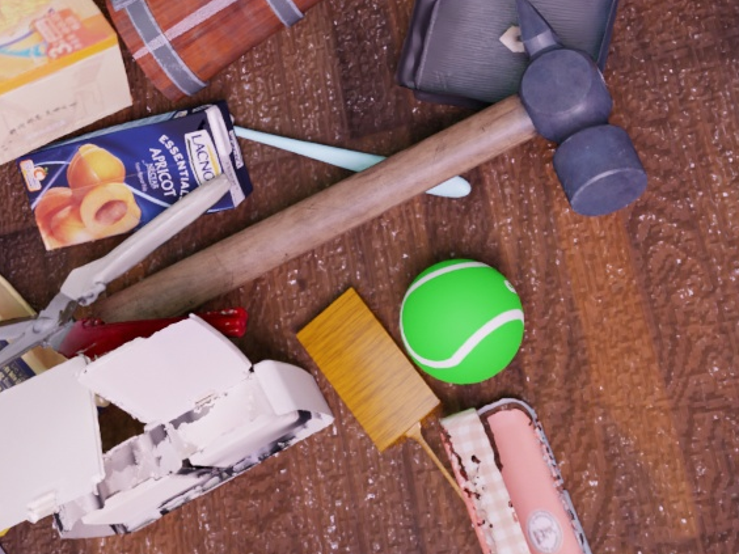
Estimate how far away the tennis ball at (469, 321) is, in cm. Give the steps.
Edge pixels: (398, 323), (525, 323)
Actual size across the view ≈ 6.7 cm
Size in the image = 525 - 398 = 127 px
Focal length ≈ 1200 px
Depth = focal length × actual size / size in the image = 1200 × 6.7 / 127 = 63.3 cm
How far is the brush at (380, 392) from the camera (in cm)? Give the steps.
Edge pixels: (323, 309), (463, 497)
Actual size across the view ≈ 12.9 cm
Size in the image = √((463 - 323)² + (497 - 309)²) = 234 px
Depth = focal length × actual size / size in the image = 1200 × 12.9 / 234 = 66.2 cm
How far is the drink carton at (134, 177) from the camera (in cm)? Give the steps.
Edge pixels: (30, 201), (240, 150)
Actual size across the view ≈ 13.1 cm
Size in the image = √((240 - 30)² + (201 - 150)²) = 216 px
Depth = focal length × actual size / size in the image = 1200 × 13.1 / 216 = 72.8 cm
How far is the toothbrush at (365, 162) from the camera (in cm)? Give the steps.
Edge pixels: (233, 130), (470, 191)
Actual size across the view ≈ 14.5 cm
Size in the image = √((470 - 233)² + (191 - 130)²) = 245 px
Depth = focal length × actual size / size in the image = 1200 × 14.5 / 245 = 71.0 cm
